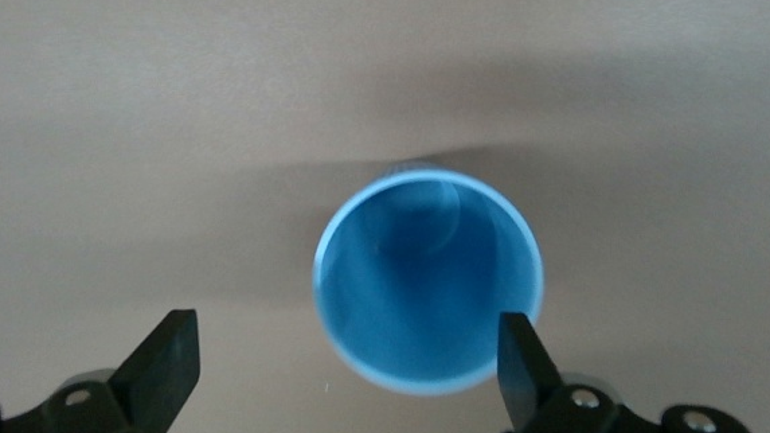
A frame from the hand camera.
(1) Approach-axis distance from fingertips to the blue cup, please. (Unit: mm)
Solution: 114 mm.
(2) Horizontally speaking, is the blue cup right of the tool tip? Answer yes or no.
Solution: yes
